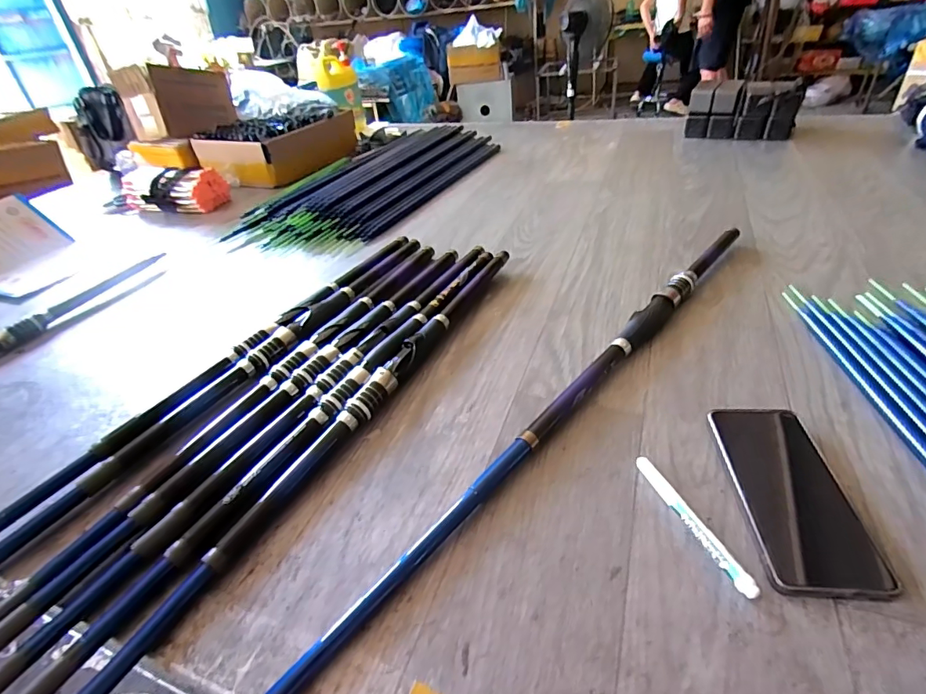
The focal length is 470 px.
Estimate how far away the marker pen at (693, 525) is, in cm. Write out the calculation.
Edges: (635, 459), (757, 597)
Real size parallel to the image plane ≈ 13.9 cm
Size in pixels = √((757 - 635)² + (597 - 459)²) = 184 px
Distance from the camera = focal length × real size / size in pixels = 470 × 13.9 / 184 = 35.5 cm
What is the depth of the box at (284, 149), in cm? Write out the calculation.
Edges: (200, 165), (356, 136)
Real size parallel to the image plane ≈ 43.0 cm
Size in pixels = √((356 - 200)² + (165 - 136)²) = 159 px
Distance from the camera = focal length × real size / size in pixels = 470 × 43.0 / 159 = 127.1 cm
